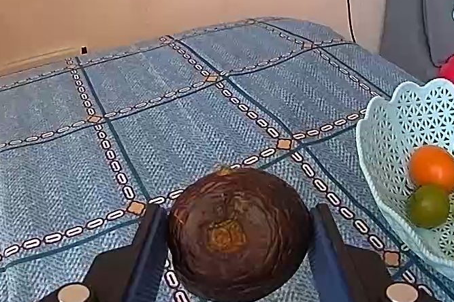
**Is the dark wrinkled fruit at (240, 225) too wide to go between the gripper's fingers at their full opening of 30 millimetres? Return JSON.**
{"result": true}

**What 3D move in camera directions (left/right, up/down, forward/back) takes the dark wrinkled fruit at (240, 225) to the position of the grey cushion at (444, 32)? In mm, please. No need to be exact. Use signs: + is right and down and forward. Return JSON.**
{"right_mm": 760, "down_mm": -317, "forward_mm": 1251}

